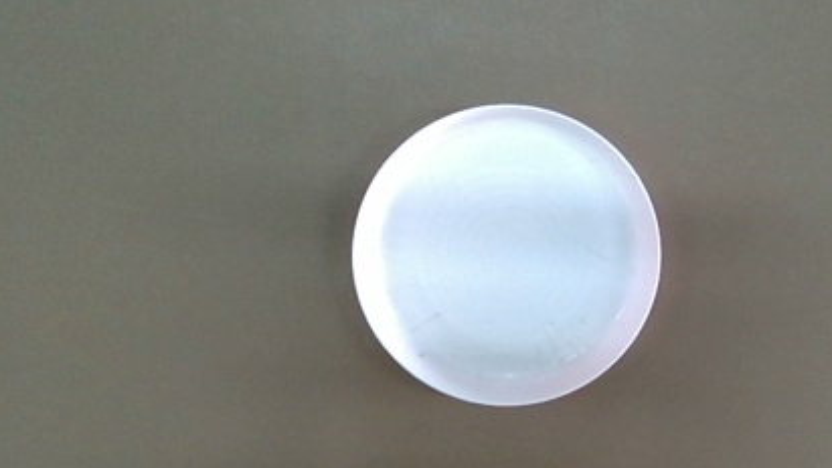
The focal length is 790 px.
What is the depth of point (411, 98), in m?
0.46
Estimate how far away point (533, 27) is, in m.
0.45
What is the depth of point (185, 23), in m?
0.45
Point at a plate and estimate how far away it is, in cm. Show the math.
Location: (505, 256)
Edge pixels: (353, 255), (658, 255)
Span in the image = 658 - 353 = 305 px
Real span ≈ 18.7 cm
Depth = focal length × real span / span in the image = 790 × 18.7 / 305 = 48.4 cm
